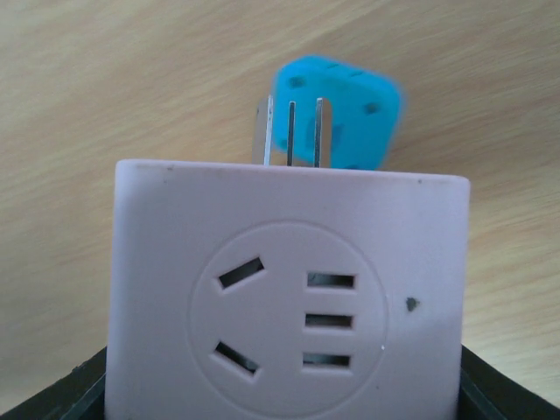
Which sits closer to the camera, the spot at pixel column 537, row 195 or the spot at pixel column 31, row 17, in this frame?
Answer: The spot at pixel column 537, row 195.
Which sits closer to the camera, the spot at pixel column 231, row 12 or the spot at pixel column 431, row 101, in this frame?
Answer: The spot at pixel column 431, row 101.
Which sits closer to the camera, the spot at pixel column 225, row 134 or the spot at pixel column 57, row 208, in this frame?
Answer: The spot at pixel column 225, row 134.
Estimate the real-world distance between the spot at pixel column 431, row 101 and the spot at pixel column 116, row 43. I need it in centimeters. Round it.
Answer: 23 centimeters.
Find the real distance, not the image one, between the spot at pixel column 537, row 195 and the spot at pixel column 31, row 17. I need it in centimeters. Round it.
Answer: 39 centimeters.
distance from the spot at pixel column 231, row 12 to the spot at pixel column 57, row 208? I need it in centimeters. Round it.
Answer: 20 centimeters.
